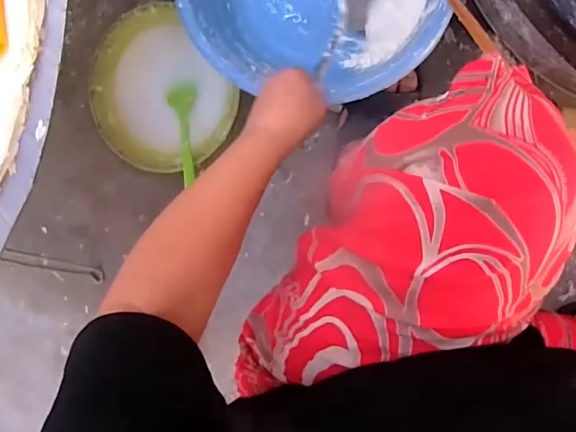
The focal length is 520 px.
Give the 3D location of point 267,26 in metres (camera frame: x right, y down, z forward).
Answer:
(-0.033, -0.260, 0.680)

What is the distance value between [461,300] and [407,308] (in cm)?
3.6

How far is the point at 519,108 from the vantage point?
0.875ft

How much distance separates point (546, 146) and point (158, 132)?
1.796 feet

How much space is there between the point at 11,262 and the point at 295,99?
67.8 centimetres

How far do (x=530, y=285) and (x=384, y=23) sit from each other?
1.494ft

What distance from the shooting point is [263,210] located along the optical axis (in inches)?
29.19

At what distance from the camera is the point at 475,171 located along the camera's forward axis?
0.868 ft

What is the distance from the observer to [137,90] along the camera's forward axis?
27.84 inches

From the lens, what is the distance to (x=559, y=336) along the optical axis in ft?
1.227

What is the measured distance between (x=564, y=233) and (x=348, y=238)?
145mm

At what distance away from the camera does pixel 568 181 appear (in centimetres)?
24.9

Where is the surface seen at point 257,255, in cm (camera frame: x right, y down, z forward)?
(-4.5, 5.8, 75.4)

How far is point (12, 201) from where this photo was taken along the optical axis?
0.435m

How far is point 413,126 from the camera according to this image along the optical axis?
0.318 m

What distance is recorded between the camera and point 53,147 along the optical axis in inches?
31.98

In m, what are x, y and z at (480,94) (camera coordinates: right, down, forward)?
(0.115, -0.071, 0.288)
